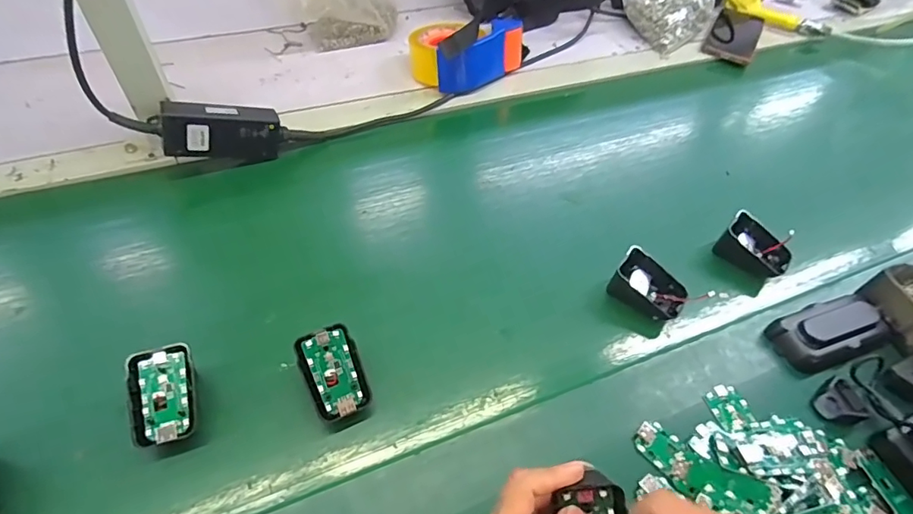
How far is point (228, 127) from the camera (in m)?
0.521
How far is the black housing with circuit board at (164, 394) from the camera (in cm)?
37.1
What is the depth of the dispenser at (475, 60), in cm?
69.4
